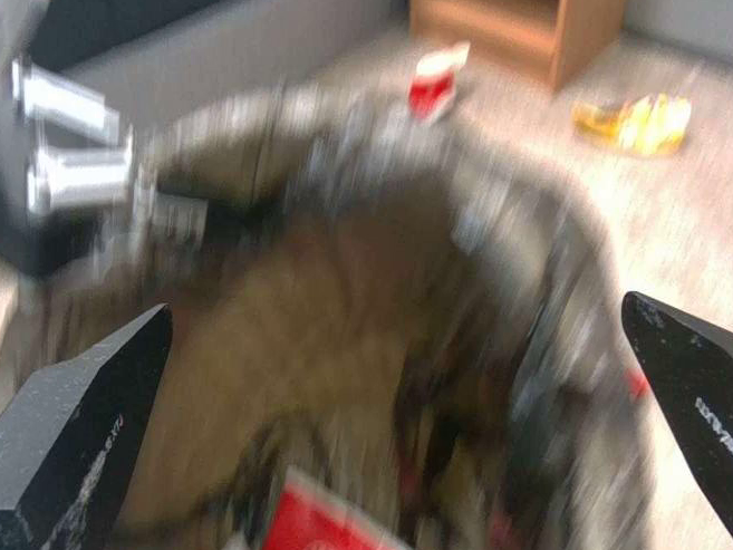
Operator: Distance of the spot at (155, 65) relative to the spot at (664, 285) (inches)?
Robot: 33.3 inches
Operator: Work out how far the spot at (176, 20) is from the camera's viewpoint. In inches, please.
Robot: 36.2 inches
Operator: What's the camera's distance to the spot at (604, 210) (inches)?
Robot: 35.7 inches
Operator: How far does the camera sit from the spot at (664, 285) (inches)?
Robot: 31.1 inches
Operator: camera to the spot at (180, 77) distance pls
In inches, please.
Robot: 38.0 inches
